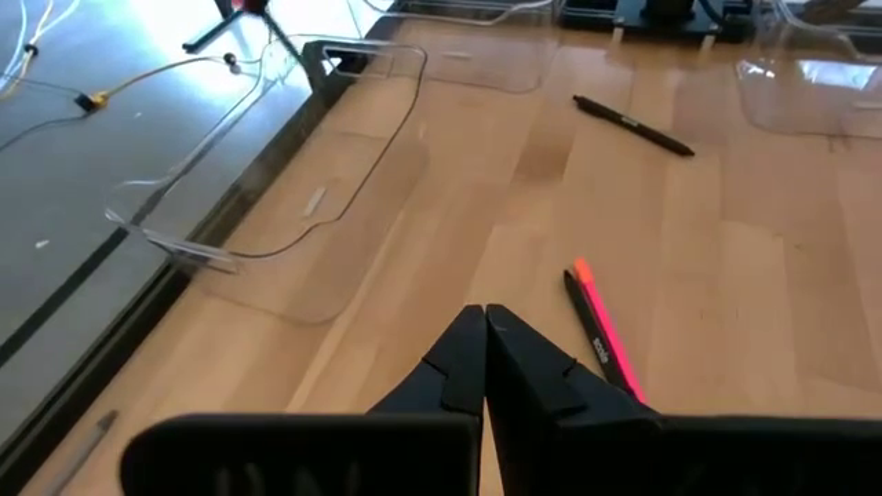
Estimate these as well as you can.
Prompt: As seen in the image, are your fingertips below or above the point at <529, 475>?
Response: Above.

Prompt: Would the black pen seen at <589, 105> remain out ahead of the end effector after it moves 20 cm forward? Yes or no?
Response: Yes.

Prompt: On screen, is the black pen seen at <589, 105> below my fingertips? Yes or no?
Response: No.

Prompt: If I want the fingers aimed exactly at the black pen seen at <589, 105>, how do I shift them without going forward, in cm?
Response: Right by 14.7 cm / up by 4.1 cm.

